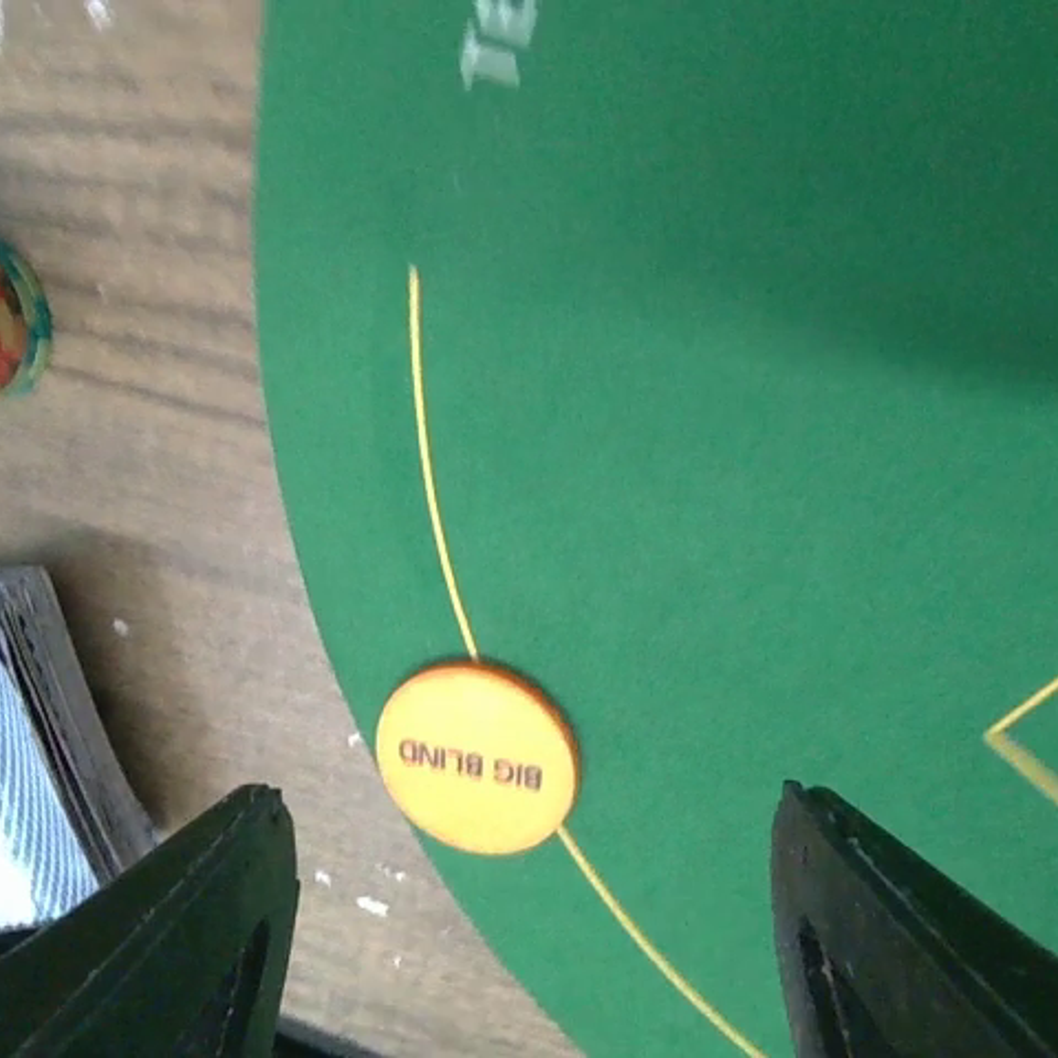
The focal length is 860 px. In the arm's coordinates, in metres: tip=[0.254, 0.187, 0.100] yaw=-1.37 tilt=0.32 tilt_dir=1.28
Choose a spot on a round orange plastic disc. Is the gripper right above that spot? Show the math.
Round orange plastic disc: pixel (477, 754)
Going straight down, the gripper lands at: (656, 580)
Error right in the picture ≈ -0.039 m
Error up in the picture ≈ -0.045 m
Picture right, in the arm's axes = (cos(yaw), sin(yaw)) = (cos(-1.37), sin(-1.37)) = (0.199, -0.980)
Picture up, in the arm's axes = (-sin(yaw), cos(yaw)) = (0.980, 0.199)
Move = error right × picture right + error up × picture up = -0.039 × (0.199, -0.980) + (-0.045) × (0.980, 0.199) = (-0.052, 0.029) m
Target = tip + move = (0.254, 0.187) + (-0.052, 0.029) = (0.202, 0.216) m
Length of the move = √((-0.052)² + 0.029²) = 0.060 m
Lined up (within 0.02 m)? 0.060 ≥ 0.02, so no
